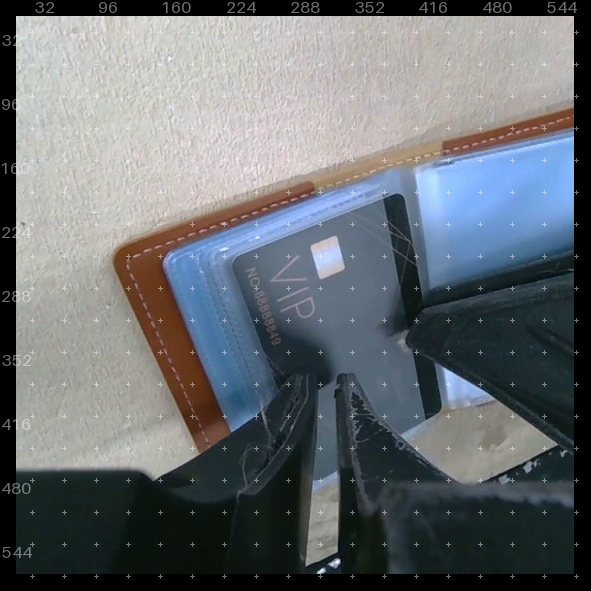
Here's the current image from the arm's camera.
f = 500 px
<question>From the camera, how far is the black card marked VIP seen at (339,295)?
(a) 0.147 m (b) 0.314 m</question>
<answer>a</answer>
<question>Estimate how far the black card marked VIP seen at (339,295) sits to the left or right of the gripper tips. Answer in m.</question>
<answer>Right by 0.004 m.</answer>
